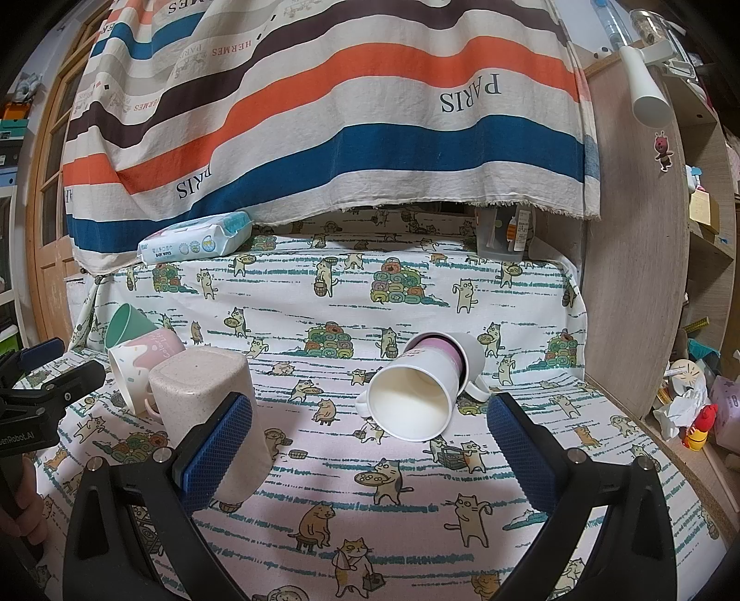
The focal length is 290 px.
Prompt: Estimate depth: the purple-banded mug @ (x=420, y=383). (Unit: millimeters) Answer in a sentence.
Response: The estimated depth of the purple-banded mug @ (x=420, y=383) from the camera is 286 mm.

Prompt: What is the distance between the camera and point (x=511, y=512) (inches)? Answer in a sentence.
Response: Looking through the camera, point (x=511, y=512) is about 6 in away.

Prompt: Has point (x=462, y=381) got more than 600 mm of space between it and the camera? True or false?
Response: False

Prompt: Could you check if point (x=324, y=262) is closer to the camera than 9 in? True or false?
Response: False

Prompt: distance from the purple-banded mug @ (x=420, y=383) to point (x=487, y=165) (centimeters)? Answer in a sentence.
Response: The purple-banded mug @ (x=420, y=383) and point (x=487, y=165) are 27 cm apart.

